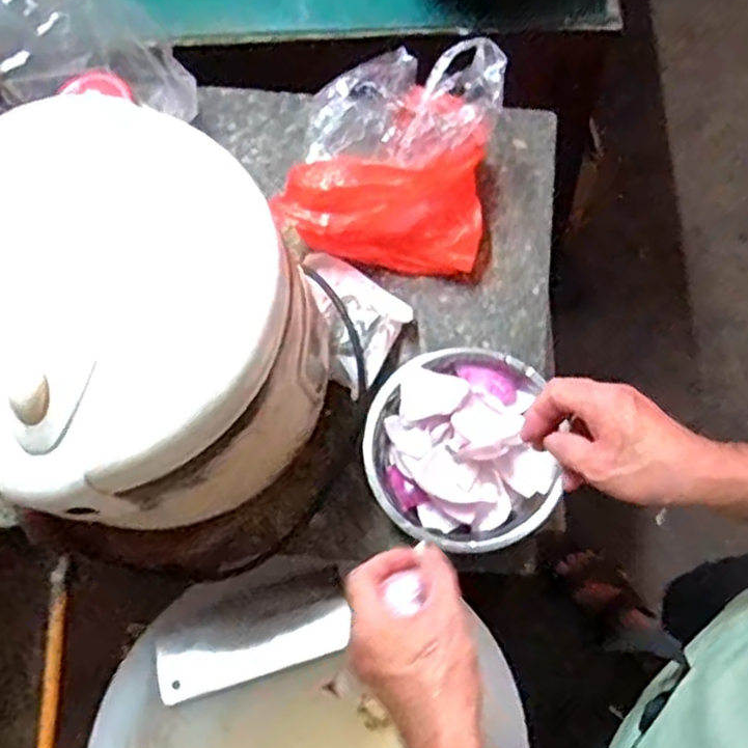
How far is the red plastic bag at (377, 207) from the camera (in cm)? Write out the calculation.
Edge pixels: (270, 209), (484, 209)
Real size ~ 18.5 cm
Size in the image = 484 - 270 = 214 px
Focal length ~ 760 px
Distance from the camera = focal length * real size / size in the image = 760 * 18.5 / 214 = 65.7 cm
